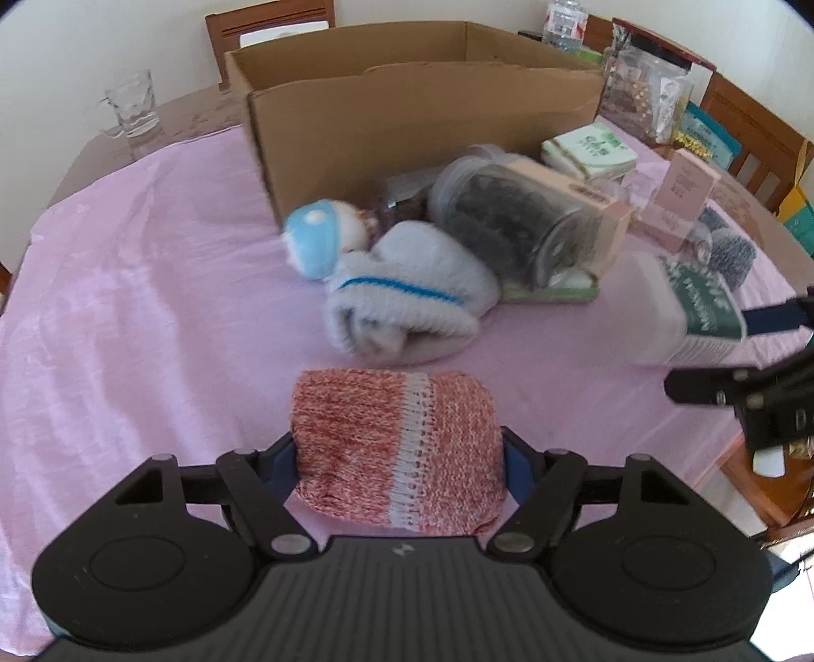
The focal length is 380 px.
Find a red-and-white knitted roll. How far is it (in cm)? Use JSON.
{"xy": [397, 448], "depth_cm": 12.3}
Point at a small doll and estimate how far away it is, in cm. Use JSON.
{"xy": [325, 239], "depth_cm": 19.3}
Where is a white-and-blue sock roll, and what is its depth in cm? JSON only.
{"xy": [407, 295], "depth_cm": 16.5}
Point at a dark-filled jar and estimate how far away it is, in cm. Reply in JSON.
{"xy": [514, 224], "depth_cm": 16.5}
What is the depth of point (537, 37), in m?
0.459
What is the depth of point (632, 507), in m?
0.065
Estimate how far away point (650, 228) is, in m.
0.249
